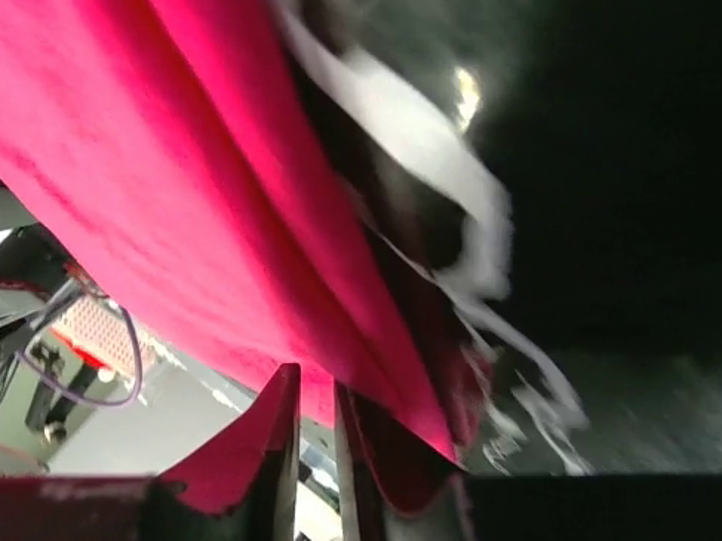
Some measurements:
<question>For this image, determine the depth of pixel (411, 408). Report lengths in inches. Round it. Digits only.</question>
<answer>5</answer>
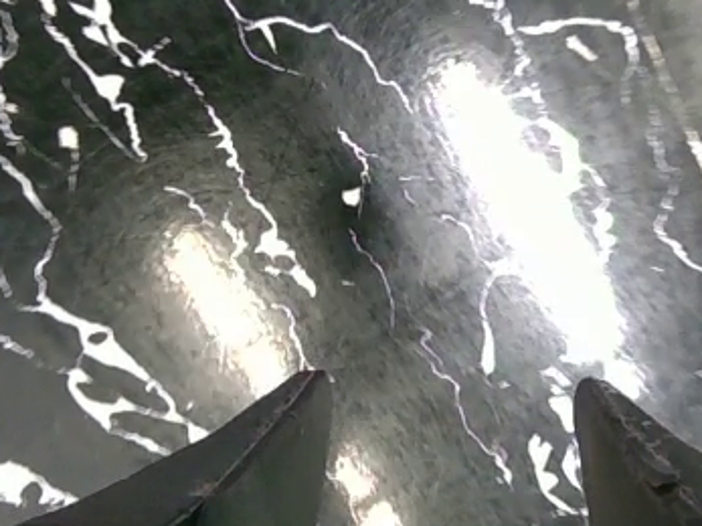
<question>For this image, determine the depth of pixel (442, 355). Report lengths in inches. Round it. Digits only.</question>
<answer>11</answer>
